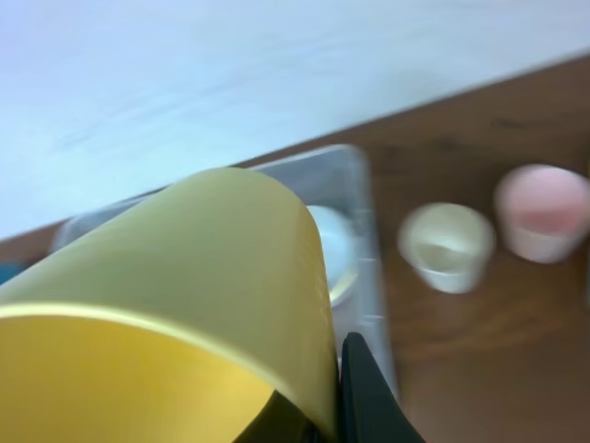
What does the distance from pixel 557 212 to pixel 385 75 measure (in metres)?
0.276

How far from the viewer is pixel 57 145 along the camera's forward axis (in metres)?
0.590

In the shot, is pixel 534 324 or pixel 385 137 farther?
pixel 385 137

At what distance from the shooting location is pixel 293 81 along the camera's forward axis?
521 millimetres

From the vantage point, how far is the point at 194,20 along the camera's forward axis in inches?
17.36

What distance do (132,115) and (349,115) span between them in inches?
11.71

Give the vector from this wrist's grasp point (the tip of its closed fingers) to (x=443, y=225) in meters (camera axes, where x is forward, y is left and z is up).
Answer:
(0.301, -0.143, 0.030)

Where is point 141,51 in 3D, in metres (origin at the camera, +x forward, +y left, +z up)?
(0.466, 0.172, 0.193)

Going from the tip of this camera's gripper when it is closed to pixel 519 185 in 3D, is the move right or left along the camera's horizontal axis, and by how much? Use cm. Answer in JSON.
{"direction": "right", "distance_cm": 21.1}

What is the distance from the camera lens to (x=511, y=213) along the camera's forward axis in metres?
0.375

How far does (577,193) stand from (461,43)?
0.819ft

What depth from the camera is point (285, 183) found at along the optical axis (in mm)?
462

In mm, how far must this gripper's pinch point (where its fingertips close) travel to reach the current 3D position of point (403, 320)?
362

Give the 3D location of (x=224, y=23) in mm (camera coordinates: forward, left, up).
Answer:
(446, 77, 218)

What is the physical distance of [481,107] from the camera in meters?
0.525

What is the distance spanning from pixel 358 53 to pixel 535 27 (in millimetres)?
226

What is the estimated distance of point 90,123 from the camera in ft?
1.826

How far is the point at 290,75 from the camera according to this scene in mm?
510

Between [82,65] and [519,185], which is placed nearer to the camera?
[519,185]

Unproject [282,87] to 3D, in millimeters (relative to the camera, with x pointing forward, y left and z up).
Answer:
(527, 16, 176)

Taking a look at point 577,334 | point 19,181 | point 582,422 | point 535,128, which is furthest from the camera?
point 19,181

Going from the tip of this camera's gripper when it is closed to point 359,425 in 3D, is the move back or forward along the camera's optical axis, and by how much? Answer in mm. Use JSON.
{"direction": "back", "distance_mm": 36}

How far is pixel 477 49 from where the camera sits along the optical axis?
0.497 m

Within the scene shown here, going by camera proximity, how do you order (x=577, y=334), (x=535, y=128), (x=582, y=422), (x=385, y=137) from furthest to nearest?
(x=385, y=137)
(x=535, y=128)
(x=577, y=334)
(x=582, y=422)

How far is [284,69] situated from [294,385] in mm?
488

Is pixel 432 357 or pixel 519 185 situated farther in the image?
pixel 432 357

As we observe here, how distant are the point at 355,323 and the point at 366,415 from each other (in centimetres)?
40.0
